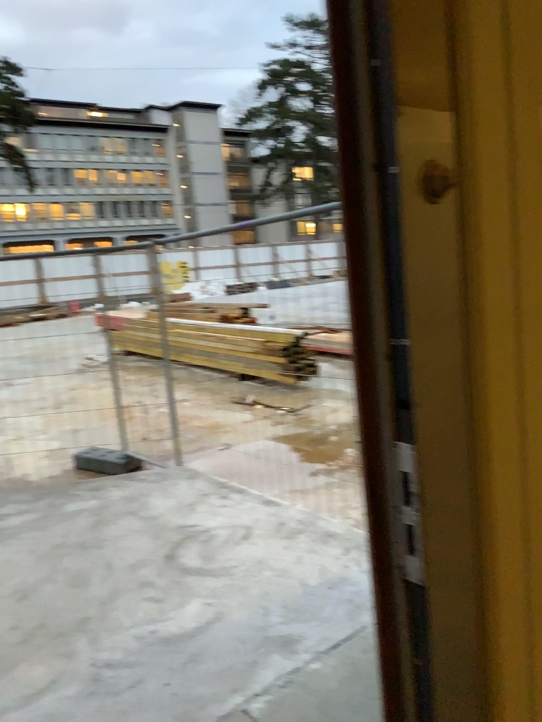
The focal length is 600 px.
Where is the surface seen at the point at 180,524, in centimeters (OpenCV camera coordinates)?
(-51, 98, 341)

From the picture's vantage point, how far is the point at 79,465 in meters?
4.59

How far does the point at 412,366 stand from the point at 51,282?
3914 millimetres

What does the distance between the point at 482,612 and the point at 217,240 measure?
2.96 metres

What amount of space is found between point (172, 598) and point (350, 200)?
2.24m

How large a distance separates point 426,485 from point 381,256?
360 millimetres

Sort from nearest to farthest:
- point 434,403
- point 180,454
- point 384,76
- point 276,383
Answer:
point 384,76 → point 434,403 → point 276,383 → point 180,454

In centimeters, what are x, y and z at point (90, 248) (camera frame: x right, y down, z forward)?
(-128, -75, 427)

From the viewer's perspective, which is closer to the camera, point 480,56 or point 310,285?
point 480,56

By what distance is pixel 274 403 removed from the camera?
3570 millimetres

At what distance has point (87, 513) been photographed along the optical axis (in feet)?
12.3

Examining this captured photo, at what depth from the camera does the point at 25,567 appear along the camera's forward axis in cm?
311

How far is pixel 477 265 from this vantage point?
98cm

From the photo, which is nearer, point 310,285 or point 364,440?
point 364,440

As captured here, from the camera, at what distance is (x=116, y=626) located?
245 cm

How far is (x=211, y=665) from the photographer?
212cm

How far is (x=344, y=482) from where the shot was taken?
11.7 ft

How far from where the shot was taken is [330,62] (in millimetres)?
840

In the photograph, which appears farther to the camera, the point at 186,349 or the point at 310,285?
the point at 186,349

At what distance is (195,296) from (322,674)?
2.54m

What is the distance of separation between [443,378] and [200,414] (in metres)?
3.45

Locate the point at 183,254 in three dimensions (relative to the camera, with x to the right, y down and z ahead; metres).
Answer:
(-0.58, -0.67, 4.02)

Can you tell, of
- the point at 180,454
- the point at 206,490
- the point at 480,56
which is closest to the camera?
the point at 480,56
